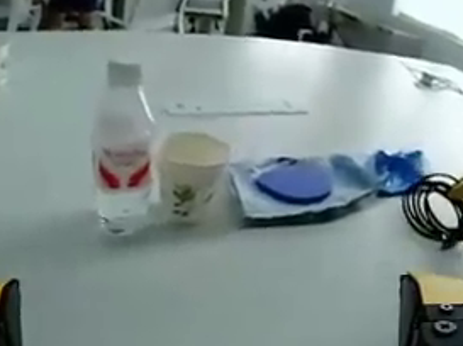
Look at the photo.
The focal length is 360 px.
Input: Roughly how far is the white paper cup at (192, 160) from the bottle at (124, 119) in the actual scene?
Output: 0.090 m.
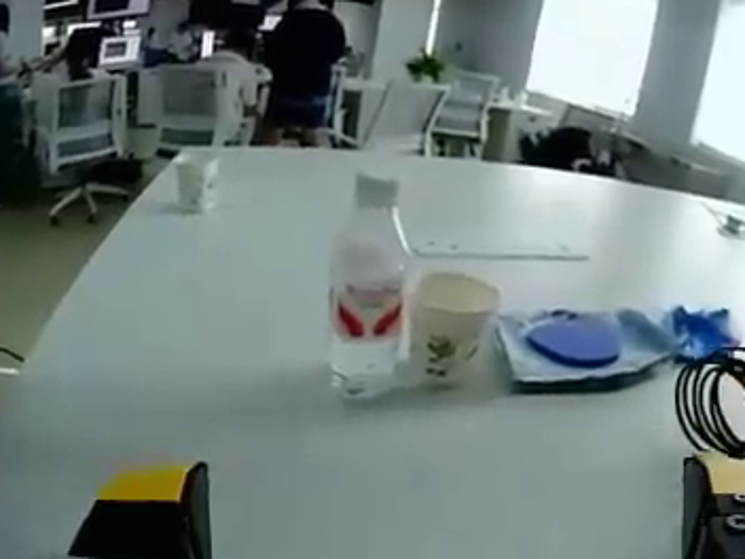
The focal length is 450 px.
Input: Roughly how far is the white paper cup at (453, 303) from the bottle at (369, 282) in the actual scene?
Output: 0.085 m.
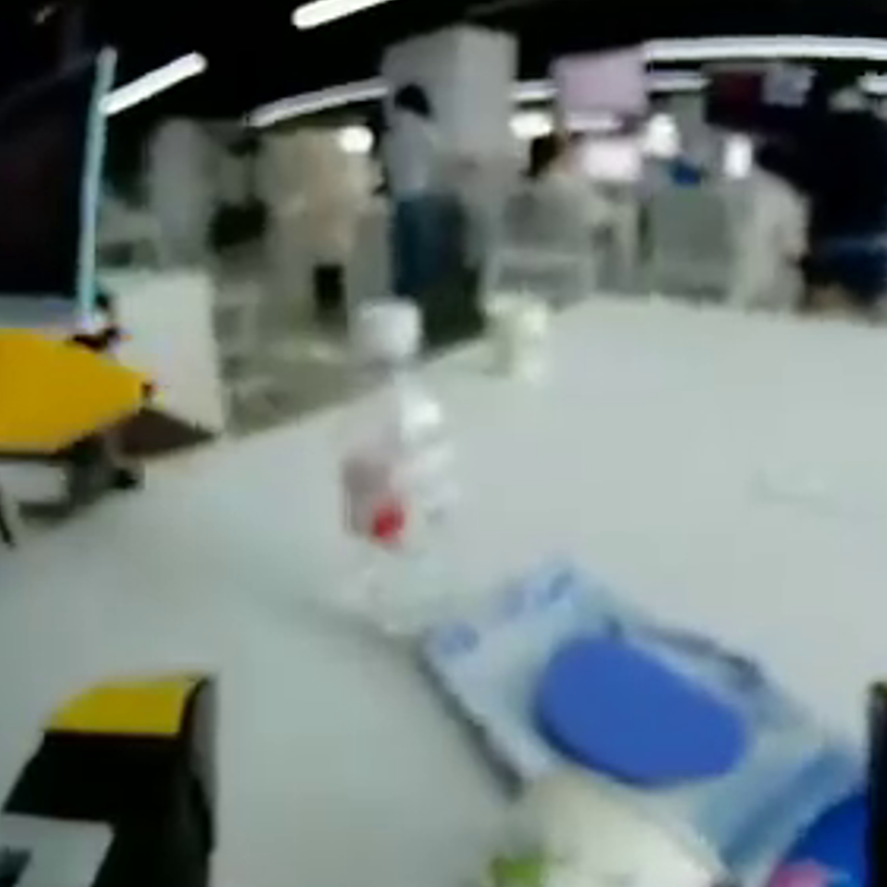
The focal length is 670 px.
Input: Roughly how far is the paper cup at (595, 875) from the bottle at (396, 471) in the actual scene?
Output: 0.203 m.
